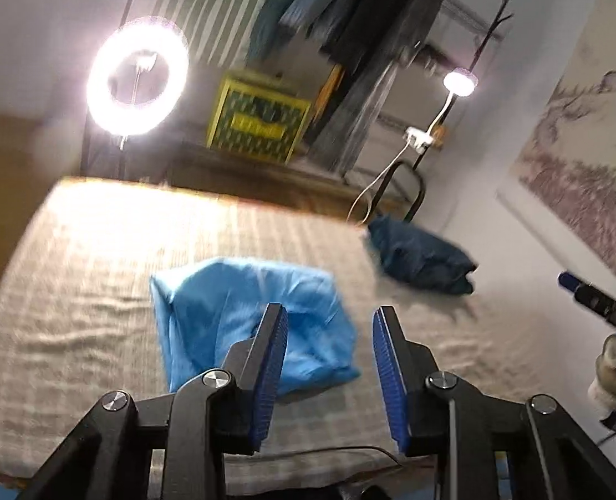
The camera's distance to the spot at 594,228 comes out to 39.6 inches.
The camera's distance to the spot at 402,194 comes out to 67.1 inches.
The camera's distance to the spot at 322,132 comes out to 48.2 inches.
